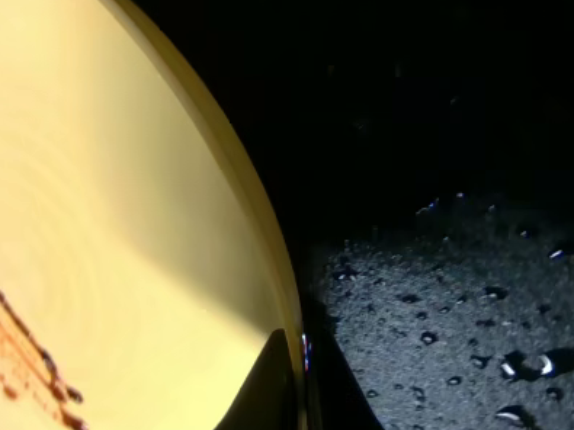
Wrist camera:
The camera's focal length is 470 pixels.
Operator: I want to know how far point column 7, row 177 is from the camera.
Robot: 129 millimeters.
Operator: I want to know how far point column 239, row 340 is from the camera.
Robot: 116 millimeters.
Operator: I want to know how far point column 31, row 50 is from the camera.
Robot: 114 millimeters.
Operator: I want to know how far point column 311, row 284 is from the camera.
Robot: 121 millimeters.
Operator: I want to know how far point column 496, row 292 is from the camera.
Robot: 109 millimeters.
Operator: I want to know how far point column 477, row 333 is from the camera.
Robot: 113 millimeters.
